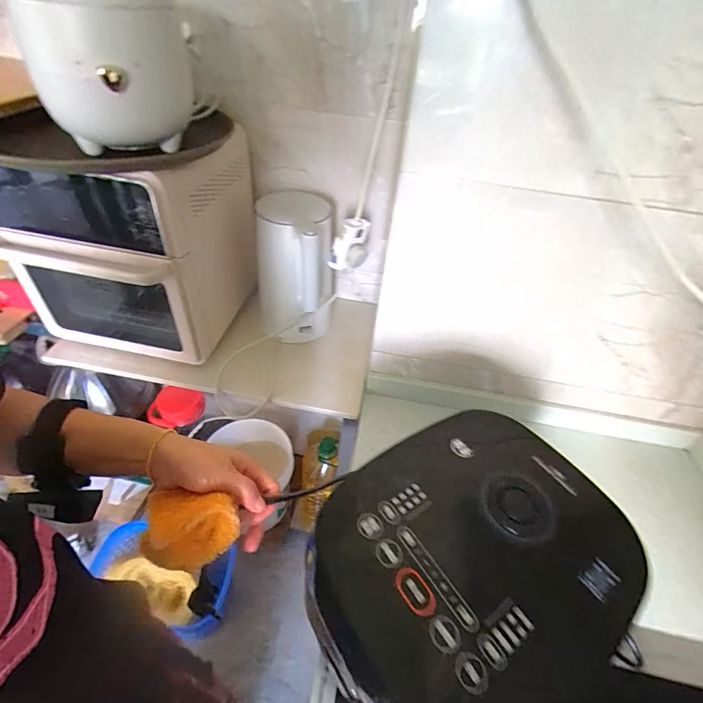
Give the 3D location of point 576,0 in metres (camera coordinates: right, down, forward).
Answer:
(0.210, -0.327, 0.363)

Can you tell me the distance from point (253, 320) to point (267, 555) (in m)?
0.80

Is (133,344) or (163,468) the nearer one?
(163,468)

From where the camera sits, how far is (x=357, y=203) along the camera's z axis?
0.89 m

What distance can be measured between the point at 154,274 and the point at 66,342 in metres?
0.30

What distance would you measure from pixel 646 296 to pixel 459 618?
1.586 ft

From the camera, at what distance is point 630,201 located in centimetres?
44.9

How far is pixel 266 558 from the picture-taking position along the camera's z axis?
1.18 m

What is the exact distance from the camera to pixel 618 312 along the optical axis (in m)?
0.56

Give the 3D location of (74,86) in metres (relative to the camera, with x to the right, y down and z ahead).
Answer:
(-0.305, -0.291, 0.428)

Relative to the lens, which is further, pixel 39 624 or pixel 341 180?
pixel 341 180

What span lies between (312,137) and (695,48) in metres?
0.57

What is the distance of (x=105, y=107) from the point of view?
43.5 cm

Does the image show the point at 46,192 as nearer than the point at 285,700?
Yes

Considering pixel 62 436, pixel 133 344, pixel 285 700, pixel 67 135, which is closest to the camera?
pixel 62 436

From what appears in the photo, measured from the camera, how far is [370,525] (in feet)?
1.14

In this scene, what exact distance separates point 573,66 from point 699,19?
9.8 centimetres

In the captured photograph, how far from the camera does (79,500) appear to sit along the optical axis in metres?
0.35

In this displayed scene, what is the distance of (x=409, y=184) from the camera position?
1.557 ft

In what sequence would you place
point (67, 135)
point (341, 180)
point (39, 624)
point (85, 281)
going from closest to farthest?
1. point (39, 624)
2. point (67, 135)
3. point (85, 281)
4. point (341, 180)

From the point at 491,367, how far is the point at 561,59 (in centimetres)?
42.1

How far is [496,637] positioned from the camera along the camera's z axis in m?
0.29

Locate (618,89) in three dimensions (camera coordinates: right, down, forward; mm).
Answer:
(274, -269, 400)
